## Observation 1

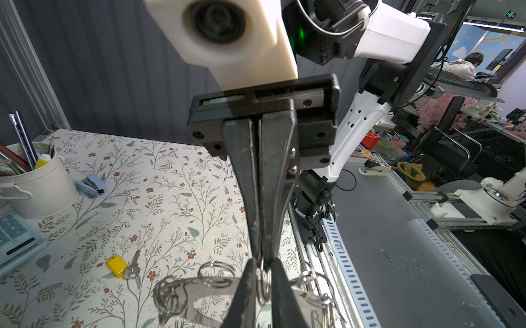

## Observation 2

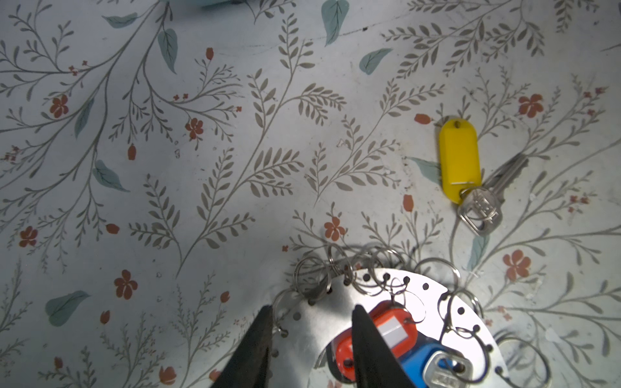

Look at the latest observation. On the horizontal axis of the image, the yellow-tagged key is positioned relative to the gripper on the right.
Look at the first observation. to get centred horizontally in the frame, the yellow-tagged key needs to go right.
